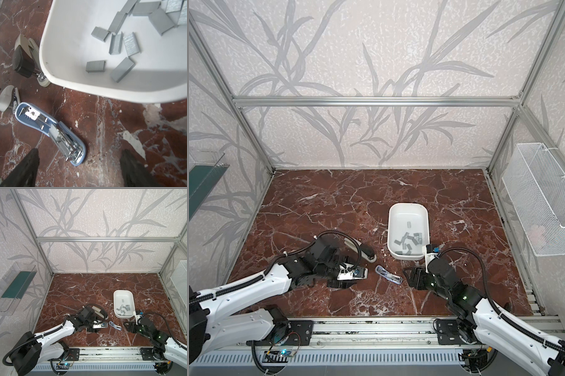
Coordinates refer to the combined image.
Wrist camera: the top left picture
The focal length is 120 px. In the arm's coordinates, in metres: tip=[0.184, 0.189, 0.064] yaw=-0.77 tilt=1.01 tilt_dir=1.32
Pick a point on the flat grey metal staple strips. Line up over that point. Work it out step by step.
Flat grey metal staple strips: at (160, 19)
Going straight down, the gripper lands at: (107, 147)
Gap right in the image ~ 0.075 m
Gap up in the image ~ 0.118 m
Image right, in the arm's axes = (cos(yaw), sin(yaw)) = (cos(-0.77), sin(-0.77)) = (0.718, -0.696)
Image up, in the arm's axes = (-sin(yaw), cos(yaw)) = (0.696, 0.718)
Move = gap right * image right + gap up * image up = 0.075 * (0.718, -0.696) + 0.118 * (0.696, 0.718) = (0.136, 0.033) m
Target = tip + move = (0.184, 0.189) + (0.136, 0.033) = (0.320, 0.222) m
Distance to move = sqrt(0.136**2 + 0.033**2) = 0.140 m
Lined up before moving (within 0.02 m)? 0.140 >= 0.02, so no
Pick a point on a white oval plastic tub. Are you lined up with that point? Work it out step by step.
White oval plastic tub: at (96, 90)
Going straight down, the gripper lands at: (107, 147)
Gap right in the image ~ 0.026 m (measured parallel to the ground, though from here the point appears left of the landing spot)
Gap up in the image ~ 0.041 m
Image right, in the arm's axes = (cos(yaw), sin(yaw)) = (cos(-0.77), sin(-0.77)) = (0.718, -0.696)
Image up, in the arm's axes = (-sin(yaw), cos(yaw)) = (0.696, 0.718)
Move = gap right * image right + gap up * image up = 0.026 * (0.718, -0.696) + 0.041 * (0.696, 0.718) = (0.047, 0.011) m
Target = tip + move = (0.184, 0.189) + (0.047, 0.011) = (0.231, 0.200) m
Distance to move = sqrt(0.047**2 + 0.011**2) = 0.048 m
Lined up (within 0.02 m)? 0.048 >= 0.02, so no
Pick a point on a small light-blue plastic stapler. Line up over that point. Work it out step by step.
Small light-blue plastic stapler: at (52, 129)
Going straight down, the gripper lands at: (107, 147)
Gap right in the image ~ -0.075 m
Gap up in the image ~ 0.020 m
Image right, in the arm's axes = (cos(yaw), sin(yaw)) = (cos(-0.77), sin(-0.77)) = (0.718, -0.696)
Image up, in the arm's axes = (-sin(yaw), cos(yaw)) = (0.696, 0.718)
Move = gap right * image right + gap up * image up = -0.075 * (0.718, -0.696) + 0.020 * (0.696, 0.718) = (-0.040, 0.067) m
Target = tip + move = (0.184, 0.189) + (-0.040, 0.067) = (0.144, 0.256) m
Distance to move = sqrt((-0.040)**2 + 0.067**2) = 0.078 m
Lined up before moving (within 0.02 m)? 0.078 >= 0.02, so no
